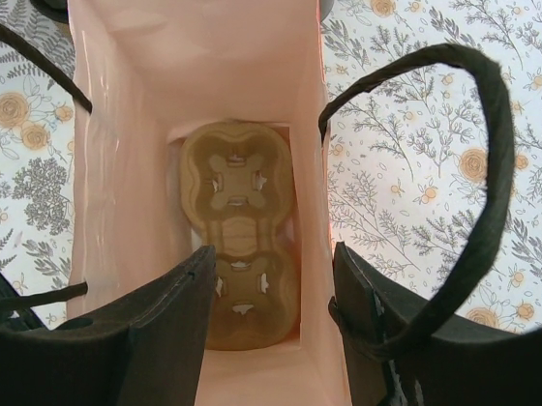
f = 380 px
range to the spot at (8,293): 394 mm
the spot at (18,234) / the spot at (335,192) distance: 340 mm
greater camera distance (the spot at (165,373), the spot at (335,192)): the spot at (335,192)
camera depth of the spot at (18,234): 400 mm
